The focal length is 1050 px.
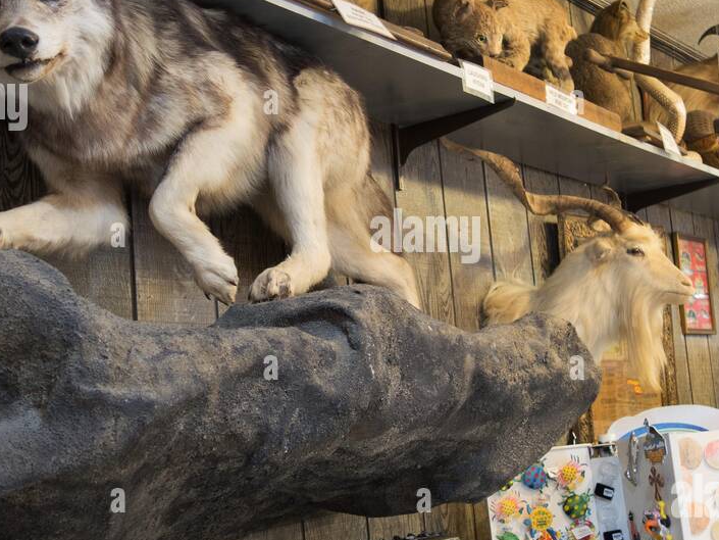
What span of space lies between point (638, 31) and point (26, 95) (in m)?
2.62

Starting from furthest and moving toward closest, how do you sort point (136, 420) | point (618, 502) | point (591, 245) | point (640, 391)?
point (640, 391)
point (591, 245)
point (618, 502)
point (136, 420)

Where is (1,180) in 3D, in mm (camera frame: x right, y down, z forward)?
(-642, -161, 1928)

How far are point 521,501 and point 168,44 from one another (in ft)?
4.62

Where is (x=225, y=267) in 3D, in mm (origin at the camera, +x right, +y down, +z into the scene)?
(-235, -3, 1871)

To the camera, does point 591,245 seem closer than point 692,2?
Yes

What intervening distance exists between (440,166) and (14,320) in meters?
1.91

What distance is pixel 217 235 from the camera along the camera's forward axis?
228cm

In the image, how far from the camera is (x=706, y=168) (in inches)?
146

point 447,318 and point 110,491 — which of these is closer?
point 110,491

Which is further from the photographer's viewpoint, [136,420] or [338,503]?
[338,503]

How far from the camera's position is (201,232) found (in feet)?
6.18

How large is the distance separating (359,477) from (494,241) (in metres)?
1.35

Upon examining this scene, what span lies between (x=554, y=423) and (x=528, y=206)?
947 mm

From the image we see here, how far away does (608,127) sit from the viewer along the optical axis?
3.22m

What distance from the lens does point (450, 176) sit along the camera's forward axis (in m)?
3.11

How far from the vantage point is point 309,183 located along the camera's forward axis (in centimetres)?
212

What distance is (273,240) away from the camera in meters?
2.42

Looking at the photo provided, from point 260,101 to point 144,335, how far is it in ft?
2.45

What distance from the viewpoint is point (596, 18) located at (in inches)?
154

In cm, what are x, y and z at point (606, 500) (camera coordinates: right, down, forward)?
(62, 58, 260)

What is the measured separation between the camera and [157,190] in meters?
1.88

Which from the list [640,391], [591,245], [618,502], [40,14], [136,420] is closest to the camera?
[136,420]
